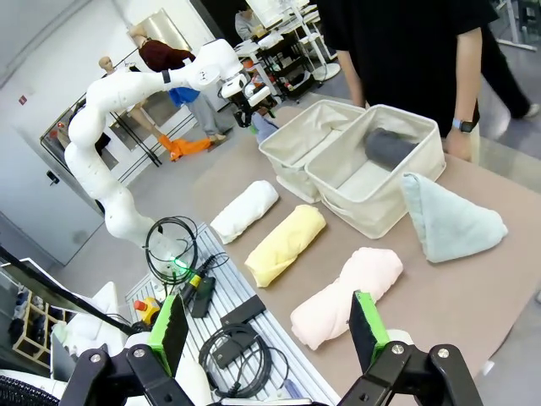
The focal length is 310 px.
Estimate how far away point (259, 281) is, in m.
0.696
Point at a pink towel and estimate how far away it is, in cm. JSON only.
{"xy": [373, 270], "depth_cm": 54.7}
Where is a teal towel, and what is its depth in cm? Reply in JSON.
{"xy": [455, 228], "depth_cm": 48.3}
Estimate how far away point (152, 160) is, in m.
4.142
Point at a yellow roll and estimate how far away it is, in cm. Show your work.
Pixel: (292, 236)
Opposite edges: (253, 274), (318, 211)
Apparent size = sqrt((318 - 253)^2 + (274 - 211)^2) = 91 px
Real size ≈ 21.2 cm
Distance = focal length * real size / apparent size = 310 * 21.2 / 91 = 72.2 cm
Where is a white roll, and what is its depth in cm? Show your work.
Pixel: (252, 203)
Opposite edges: (218, 234), (272, 186)
Apparent size = sqrt((272 - 218)^2 + (234 - 186)^2) = 72 px
Real size ≈ 20.9 cm
Distance = focal length * real size / apparent size = 310 * 20.9 / 72 = 90.0 cm
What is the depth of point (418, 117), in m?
0.656
